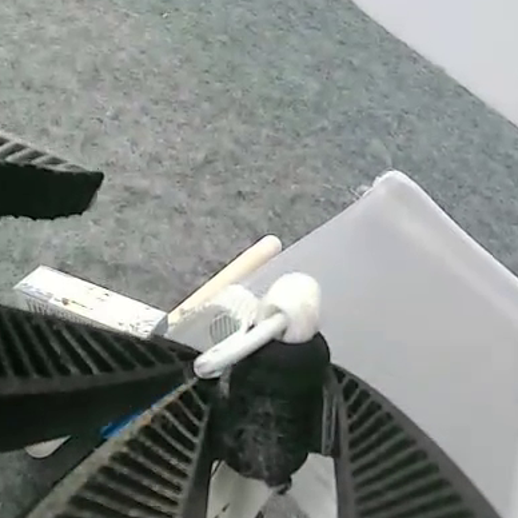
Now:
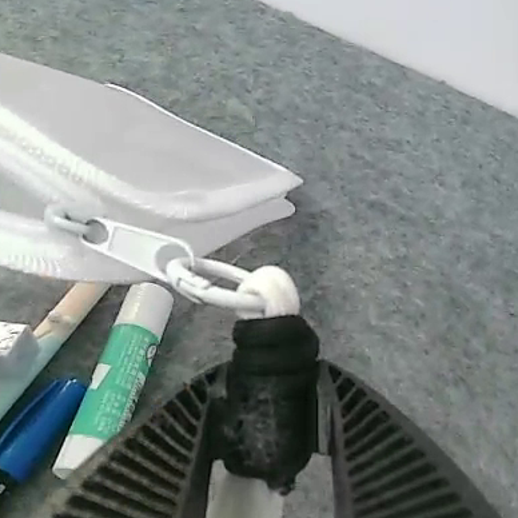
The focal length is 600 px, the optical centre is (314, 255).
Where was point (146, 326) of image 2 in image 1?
hidden
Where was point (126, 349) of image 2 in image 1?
hidden
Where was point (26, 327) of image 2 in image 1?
[163, 315]
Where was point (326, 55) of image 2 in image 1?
[469, 117]
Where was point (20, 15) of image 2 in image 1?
[196, 14]
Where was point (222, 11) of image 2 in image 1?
[378, 52]
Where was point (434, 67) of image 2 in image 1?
out of view
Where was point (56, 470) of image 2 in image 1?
hidden
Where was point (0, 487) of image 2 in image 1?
hidden
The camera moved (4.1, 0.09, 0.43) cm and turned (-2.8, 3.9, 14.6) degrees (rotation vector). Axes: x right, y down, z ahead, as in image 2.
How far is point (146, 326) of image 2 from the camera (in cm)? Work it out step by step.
Match in image 1: hidden, so can't triangulate
Estimated depth ≈ 25.3 cm
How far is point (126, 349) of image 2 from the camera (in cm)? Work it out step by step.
Match in image 1: hidden, so can't triangulate
Estimated depth ≈ 24.4 cm
